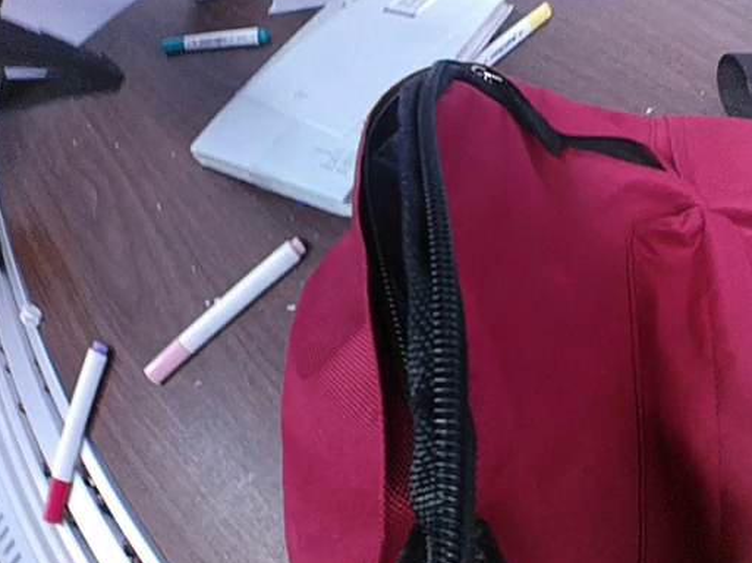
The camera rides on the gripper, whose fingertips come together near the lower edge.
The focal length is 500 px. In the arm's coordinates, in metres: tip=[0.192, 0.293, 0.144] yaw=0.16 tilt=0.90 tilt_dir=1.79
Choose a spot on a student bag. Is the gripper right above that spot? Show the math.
Student bag: at (672, 367)
Where the gripper would land: (452, 539)
Error right in the picture ~ 0.092 m
Error up in the picture ~ 0.063 m
Picture right, in the arm's axes = (cos(yaw), sin(yaw)) = (cos(0.16), sin(0.16)) = (0.987, 0.159)
Picture up, in the arm's axes = (-sin(yaw), cos(yaw)) = (-0.159, 0.987)
Move = error right * picture right + error up * picture up = 0.092 * (0.987, 0.159) + 0.063 * (-0.159, 0.987) = (0.081, 0.077) m
Goal = tip + move = (0.192, 0.293) + (0.081, 0.077) = (0.273, 0.370) m
Length of the move = sqrt(0.081**2 + 0.077**2) = 0.112 m
Lined up (within 0.02 m)? 0.112 >= 0.02, so no
